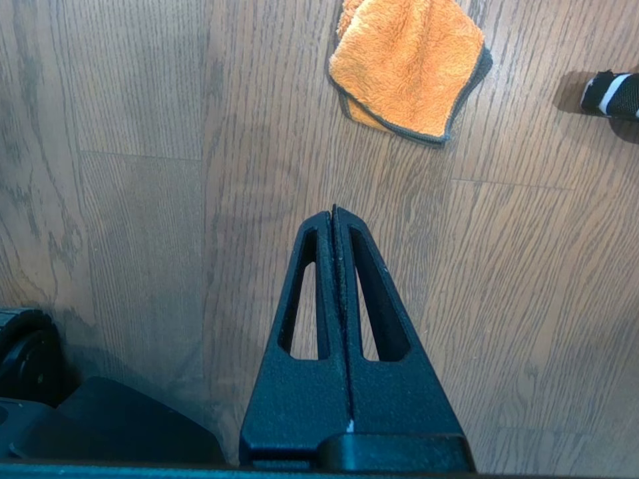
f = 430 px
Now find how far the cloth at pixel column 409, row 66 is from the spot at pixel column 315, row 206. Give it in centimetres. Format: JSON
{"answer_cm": 16.1}
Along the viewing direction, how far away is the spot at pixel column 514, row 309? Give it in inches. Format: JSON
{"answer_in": 19.6}
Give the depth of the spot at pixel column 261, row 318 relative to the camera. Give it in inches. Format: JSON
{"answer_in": 19.7}
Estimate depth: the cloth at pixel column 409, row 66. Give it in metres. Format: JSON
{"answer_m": 0.367}
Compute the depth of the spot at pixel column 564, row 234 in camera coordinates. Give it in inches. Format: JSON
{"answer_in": 18.3}
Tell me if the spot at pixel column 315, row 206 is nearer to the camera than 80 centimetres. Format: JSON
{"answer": true}
